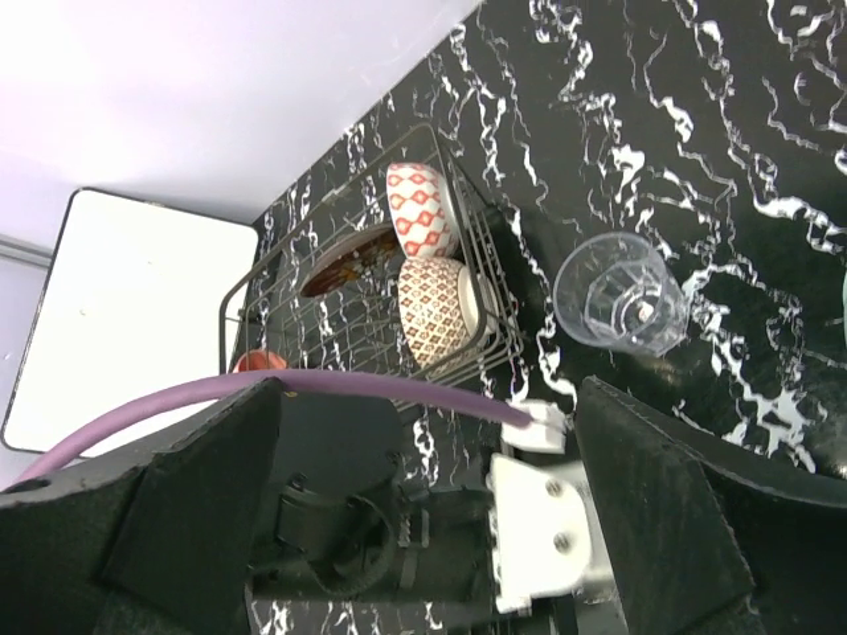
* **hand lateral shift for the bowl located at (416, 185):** 9 millimetres left.
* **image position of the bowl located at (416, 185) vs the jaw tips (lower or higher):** Higher.
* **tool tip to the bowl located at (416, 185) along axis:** 333 millimetres.
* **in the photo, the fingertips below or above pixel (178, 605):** Above.
